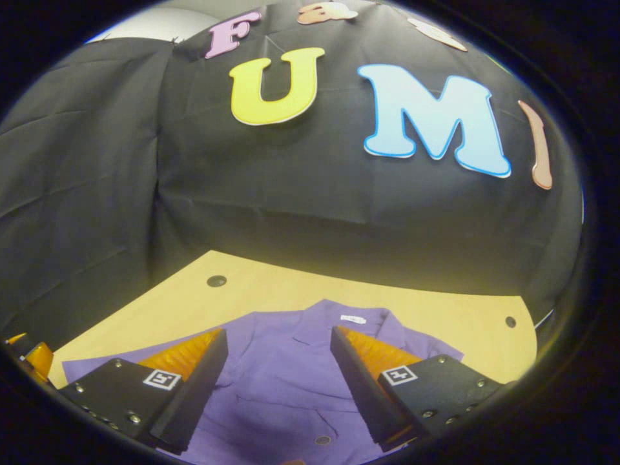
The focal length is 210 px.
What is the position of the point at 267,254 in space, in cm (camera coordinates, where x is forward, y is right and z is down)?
(60.8, -12.8, 7.6)

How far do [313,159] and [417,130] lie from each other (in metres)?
0.27

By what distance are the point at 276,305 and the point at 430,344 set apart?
34.2 centimetres

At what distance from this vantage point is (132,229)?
25.69 inches

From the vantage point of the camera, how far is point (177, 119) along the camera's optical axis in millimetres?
558

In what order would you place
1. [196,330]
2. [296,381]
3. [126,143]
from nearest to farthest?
[296,381]
[196,330]
[126,143]

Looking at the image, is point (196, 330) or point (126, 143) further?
point (126, 143)

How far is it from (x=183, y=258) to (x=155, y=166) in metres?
0.48

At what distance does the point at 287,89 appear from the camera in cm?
43.3

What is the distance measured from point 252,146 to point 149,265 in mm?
774

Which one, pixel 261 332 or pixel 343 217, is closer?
pixel 261 332

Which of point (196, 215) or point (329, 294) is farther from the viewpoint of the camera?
point (196, 215)

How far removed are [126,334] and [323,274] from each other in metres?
0.54

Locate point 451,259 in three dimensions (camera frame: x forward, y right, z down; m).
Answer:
(0.430, 0.362, 0.073)

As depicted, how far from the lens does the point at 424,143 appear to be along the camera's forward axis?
0.37 m

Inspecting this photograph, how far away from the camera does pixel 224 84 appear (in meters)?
0.47

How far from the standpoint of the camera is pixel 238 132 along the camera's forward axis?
0.51 meters

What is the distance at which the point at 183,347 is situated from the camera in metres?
0.09

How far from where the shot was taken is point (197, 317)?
14.19 inches

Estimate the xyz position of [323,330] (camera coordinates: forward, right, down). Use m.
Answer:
(0.356, 0.031, 0.210)

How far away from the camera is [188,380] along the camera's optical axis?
62 millimetres

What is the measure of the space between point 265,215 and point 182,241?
1.404ft

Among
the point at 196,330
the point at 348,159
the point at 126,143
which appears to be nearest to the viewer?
the point at 196,330
